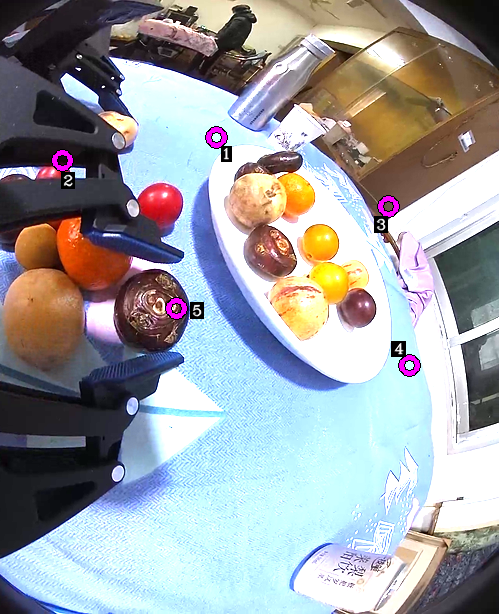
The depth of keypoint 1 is 24.2 cm.
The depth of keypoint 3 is 106.6 cm.
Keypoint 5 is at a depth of 11.5 cm.
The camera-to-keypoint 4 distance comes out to 31.6 cm.
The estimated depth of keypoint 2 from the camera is 4.8 cm.
